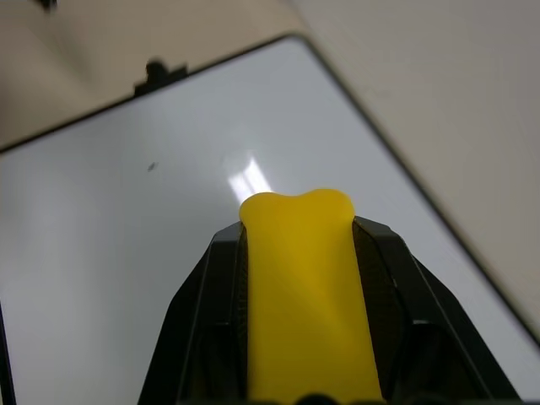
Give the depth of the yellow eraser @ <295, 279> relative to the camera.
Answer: 0.084 m or so.
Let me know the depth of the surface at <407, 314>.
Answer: Maybe 0.061 m.
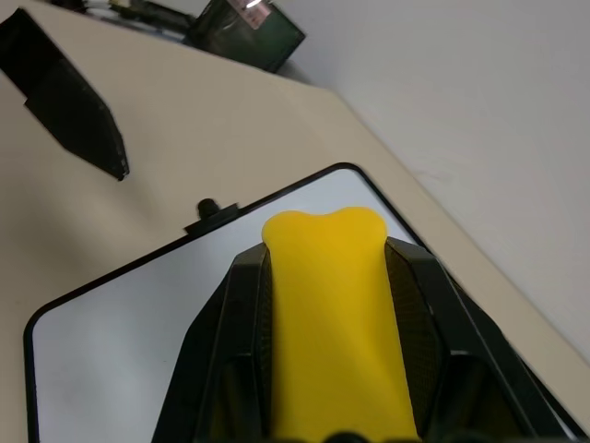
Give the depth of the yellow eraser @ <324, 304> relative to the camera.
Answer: 0.088 m or so.
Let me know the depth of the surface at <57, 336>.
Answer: Maybe 0.177 m.
